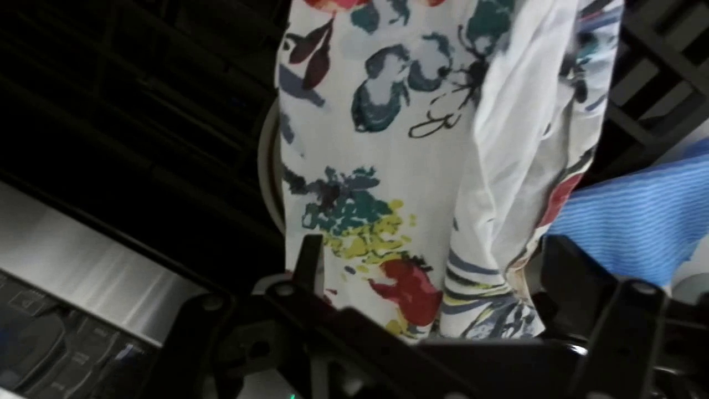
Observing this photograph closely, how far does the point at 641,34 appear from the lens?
0.293 meters

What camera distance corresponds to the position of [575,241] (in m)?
0.378

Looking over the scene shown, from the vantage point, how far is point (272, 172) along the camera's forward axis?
0.288 m

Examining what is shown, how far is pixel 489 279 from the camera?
0.687 feet

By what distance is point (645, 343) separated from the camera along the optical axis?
86 millimetres

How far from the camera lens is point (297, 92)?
0.219 m

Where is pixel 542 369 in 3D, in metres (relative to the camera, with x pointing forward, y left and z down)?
(0.087, -0.040, 0.036)

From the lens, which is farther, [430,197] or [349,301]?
[349,301]

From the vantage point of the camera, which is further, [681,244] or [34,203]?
[681,244]

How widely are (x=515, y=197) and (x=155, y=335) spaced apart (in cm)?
29.6

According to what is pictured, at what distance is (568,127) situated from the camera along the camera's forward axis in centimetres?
22.9

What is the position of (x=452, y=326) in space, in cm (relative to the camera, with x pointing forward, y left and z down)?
(23.3, -5.5, 7.1)

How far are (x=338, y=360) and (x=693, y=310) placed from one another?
0.330 feet

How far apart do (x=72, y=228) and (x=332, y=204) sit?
254mm

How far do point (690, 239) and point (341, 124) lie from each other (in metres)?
0.381

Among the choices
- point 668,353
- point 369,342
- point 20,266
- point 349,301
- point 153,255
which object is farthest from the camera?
point 153,255

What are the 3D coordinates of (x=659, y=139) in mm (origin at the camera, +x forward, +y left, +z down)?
(327, -244, -50)

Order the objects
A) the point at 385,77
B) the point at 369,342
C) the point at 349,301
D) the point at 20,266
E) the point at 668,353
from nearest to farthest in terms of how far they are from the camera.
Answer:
the point at 369,342
the point at 668,353
the point at 385,77
the point at 349,301
the point at 20,266

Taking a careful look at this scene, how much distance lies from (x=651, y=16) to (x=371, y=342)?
1.132 feet

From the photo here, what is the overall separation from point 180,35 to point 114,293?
0.223m

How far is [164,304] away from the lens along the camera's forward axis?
1.137 ft

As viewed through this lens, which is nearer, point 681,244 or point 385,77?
point 385,77

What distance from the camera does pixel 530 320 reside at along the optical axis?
9.51 inches
